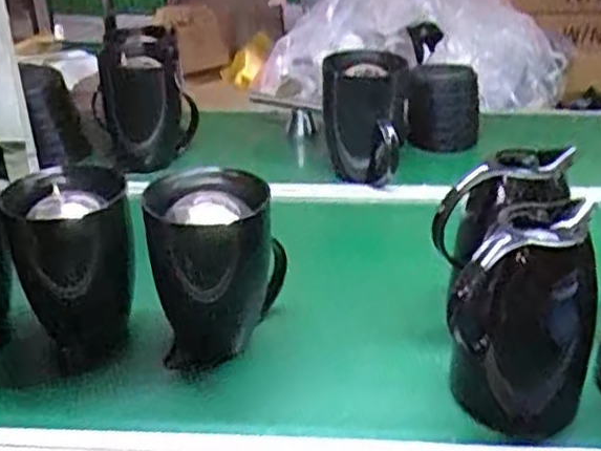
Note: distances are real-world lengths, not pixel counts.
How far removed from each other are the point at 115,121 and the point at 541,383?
0.932 metres

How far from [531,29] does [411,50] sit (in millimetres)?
311

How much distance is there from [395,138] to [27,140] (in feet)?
1.860

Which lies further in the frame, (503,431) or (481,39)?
(481,39)

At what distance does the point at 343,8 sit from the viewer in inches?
80.00

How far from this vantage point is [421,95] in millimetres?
1256

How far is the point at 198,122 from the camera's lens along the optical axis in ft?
4.236

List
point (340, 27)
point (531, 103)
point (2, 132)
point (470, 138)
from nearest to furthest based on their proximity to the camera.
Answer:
point (2, 132)
point (470, 138)
point (531, 103)
point (340, 27)

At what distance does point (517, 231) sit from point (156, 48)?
2.769 ft

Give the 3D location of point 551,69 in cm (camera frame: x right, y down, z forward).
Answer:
(63.3, -39.3, 190.1)

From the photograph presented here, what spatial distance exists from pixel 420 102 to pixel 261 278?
0.601 metres

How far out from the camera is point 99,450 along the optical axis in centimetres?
69.2

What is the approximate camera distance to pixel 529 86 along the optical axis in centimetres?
177.7

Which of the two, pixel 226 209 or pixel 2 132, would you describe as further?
pixel 2 132

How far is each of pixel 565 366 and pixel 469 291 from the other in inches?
6.14

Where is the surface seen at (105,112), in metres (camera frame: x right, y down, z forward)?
(-0.351, -0.203, 1.336)

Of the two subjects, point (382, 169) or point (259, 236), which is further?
point (382, 169)

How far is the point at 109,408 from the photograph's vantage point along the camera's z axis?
2.684ft

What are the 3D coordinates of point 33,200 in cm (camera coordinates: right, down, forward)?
(-29.1, -2.7, 80.4)

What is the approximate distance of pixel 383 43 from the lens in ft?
6.424

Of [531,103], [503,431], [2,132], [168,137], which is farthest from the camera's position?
[531,103]

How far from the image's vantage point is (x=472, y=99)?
1.316 m

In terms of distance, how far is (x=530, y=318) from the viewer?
70.4 centimetres
